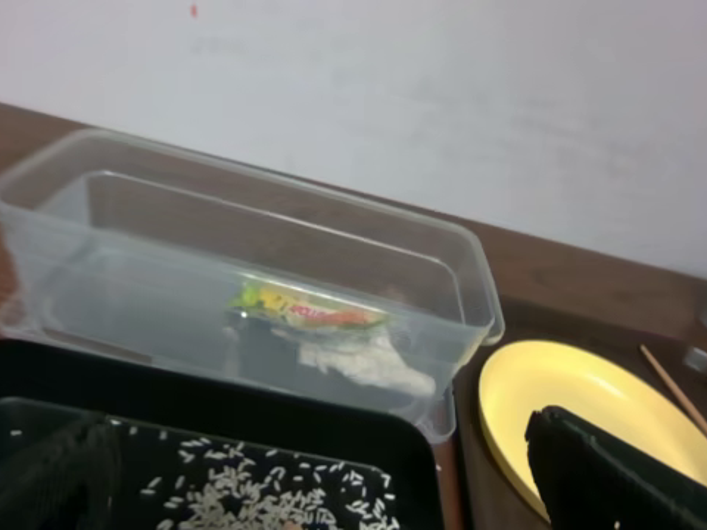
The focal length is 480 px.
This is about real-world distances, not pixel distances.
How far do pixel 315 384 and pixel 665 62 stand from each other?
0.52 meters

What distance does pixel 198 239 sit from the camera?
1.311 feet

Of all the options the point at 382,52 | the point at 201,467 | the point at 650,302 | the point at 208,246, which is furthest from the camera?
the point at 650,302

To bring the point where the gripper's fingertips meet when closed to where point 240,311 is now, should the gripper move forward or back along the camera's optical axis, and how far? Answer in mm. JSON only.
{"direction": "forward", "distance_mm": 189}

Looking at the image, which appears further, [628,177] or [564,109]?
[628,177]

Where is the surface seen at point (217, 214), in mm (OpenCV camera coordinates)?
(-112, -42, 386)

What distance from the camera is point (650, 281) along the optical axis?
63.0cm

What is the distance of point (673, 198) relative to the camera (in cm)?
61.9

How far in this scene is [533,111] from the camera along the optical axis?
1.855ft

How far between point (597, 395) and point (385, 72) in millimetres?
391

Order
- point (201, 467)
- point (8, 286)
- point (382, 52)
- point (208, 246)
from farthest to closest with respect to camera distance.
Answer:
point (382, 52)
point (208, 246)
point (8, 286)
point (201, 467)

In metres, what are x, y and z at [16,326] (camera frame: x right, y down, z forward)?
(-0.225, 0.041, 0.302)

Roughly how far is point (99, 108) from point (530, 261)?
56.2 centimetres

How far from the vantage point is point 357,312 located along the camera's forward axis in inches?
10.87

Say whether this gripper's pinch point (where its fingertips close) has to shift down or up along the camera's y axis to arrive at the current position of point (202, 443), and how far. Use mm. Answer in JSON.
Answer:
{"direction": "down", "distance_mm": 73}

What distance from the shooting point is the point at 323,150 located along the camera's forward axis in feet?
1.96

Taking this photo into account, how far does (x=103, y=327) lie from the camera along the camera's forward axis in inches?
12.02

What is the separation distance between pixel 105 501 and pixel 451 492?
257 mm

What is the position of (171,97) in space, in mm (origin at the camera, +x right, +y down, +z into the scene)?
(-221, -203, 565)

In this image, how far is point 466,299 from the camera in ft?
1.10

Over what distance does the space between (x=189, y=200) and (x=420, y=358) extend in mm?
221

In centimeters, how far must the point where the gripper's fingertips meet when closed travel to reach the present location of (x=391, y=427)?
20.4

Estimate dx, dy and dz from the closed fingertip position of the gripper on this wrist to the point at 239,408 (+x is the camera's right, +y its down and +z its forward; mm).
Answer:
(-60, 51, 184)

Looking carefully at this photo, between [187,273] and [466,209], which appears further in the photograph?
[466,209]

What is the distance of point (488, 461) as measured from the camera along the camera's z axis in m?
0.33

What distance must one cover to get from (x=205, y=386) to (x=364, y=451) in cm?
10.5

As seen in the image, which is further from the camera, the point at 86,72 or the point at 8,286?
the point at 86,72
